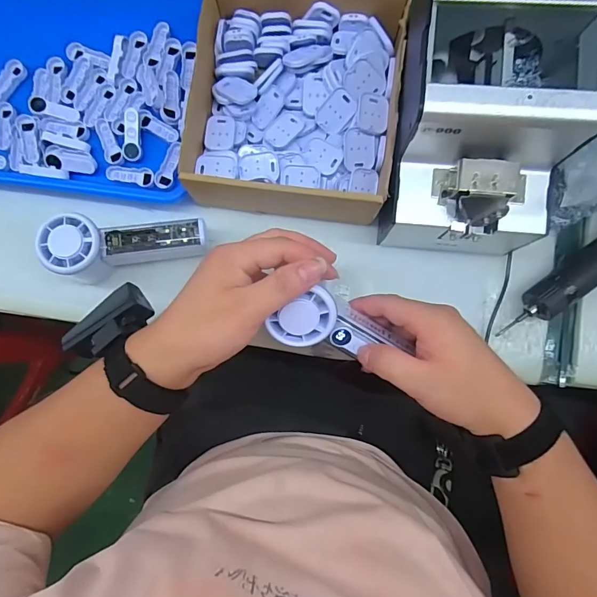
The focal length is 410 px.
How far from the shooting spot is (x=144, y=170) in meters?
0.428

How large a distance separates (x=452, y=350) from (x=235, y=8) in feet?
1.235

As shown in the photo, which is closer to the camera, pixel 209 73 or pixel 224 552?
pixel 224 552

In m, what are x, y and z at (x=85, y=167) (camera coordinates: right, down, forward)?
(-0.224, -0.136, 0.421)

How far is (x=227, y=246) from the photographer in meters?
0.298

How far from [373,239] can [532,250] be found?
15.5cm

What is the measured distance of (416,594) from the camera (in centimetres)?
26.9

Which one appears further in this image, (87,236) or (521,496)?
(87,236)

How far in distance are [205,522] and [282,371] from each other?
270mm

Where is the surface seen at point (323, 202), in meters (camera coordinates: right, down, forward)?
(0.024, -0.094, 0.412)

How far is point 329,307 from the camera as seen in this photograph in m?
0.311

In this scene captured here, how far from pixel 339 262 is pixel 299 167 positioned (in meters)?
0.101

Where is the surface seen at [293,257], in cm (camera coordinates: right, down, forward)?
(-0.5, -3.0, 30.0)

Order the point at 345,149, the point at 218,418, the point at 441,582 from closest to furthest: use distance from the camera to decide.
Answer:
the point at 441,582
the point at 345,149
the point at 218,418

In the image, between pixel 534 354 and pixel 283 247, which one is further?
pixel 534 354

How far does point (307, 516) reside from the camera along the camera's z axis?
28.6cm

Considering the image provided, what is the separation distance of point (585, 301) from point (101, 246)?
0.469 metres

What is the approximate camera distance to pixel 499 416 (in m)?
0.299

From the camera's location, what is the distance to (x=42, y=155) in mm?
421

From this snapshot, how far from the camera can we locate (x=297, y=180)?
405mm

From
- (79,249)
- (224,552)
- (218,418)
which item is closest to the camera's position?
(224,552)

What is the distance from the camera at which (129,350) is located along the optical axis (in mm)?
287

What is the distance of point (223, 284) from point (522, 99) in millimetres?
238
